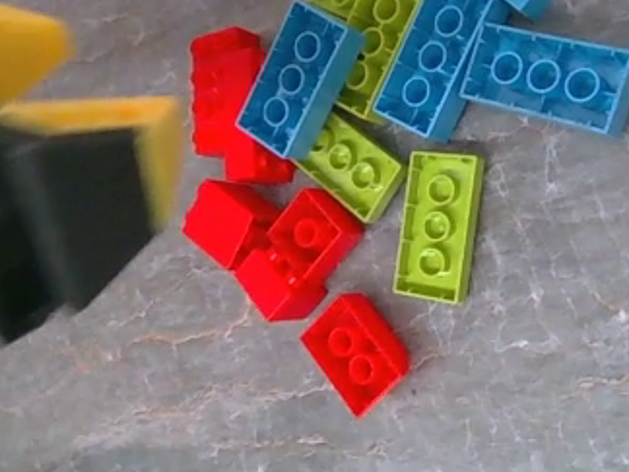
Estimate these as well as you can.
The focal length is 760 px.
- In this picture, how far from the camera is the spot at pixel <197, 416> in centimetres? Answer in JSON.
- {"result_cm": 42.4}
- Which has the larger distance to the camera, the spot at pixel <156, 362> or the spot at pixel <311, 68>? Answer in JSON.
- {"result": "spot at pixel <156, 362>"}
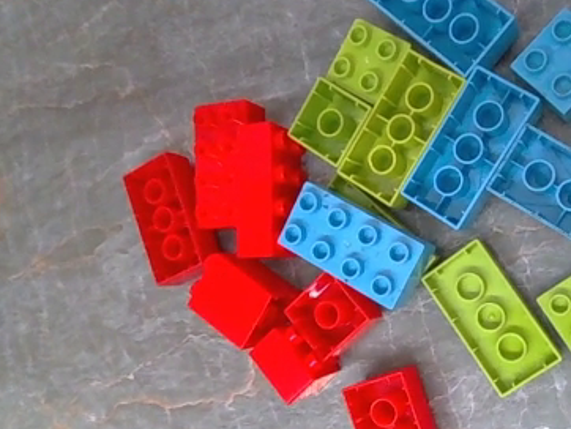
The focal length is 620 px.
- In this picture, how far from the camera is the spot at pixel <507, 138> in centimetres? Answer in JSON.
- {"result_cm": 26.0}
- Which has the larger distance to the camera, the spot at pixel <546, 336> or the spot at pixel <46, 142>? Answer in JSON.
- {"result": "spot at pixel <46, 142>"}
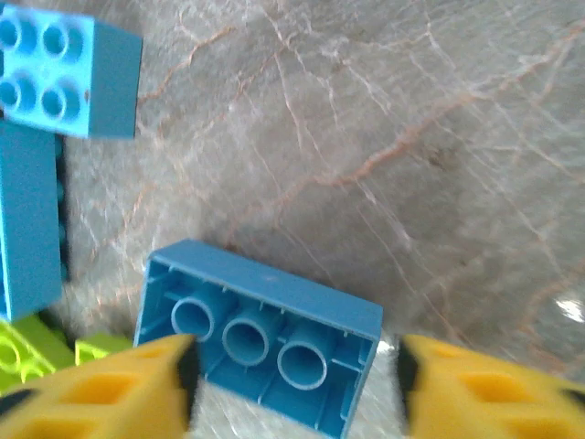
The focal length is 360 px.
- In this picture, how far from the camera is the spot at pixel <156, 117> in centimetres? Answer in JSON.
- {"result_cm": 11.4}
